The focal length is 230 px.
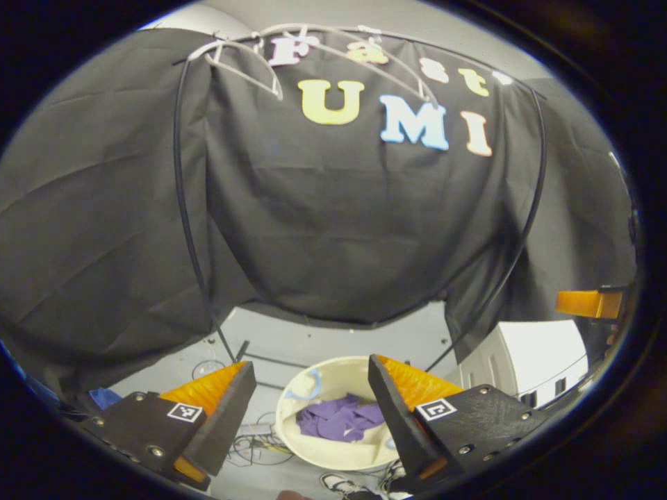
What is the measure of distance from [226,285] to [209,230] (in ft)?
1.332

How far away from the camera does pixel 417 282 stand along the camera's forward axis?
48.12 inches

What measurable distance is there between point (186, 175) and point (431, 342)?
172.8 centimetres

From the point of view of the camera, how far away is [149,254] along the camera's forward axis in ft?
2.460

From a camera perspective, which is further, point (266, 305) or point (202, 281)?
point (266, 305)

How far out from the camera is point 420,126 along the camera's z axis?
0.878m

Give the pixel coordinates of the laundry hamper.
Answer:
(323,455)

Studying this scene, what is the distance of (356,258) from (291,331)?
621 mm

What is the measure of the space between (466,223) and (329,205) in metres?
0.766

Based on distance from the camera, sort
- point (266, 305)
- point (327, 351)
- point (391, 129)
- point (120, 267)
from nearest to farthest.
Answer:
1. point (120, 267)
2. point (391, 129)
3. point (327, 351)
4. point (266, 305)

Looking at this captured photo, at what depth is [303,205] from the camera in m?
1.049

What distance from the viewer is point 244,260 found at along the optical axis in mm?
1218

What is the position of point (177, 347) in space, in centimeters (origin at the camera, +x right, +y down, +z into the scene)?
(-91.2, 67.2, 95.9)

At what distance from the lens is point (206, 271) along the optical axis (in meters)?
1.074

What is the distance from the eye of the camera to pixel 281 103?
0.840m

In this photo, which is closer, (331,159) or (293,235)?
(331,159)

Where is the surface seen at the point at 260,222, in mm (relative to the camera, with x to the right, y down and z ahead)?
(-375, -163, 1088)

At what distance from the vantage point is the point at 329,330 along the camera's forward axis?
4.087 feet
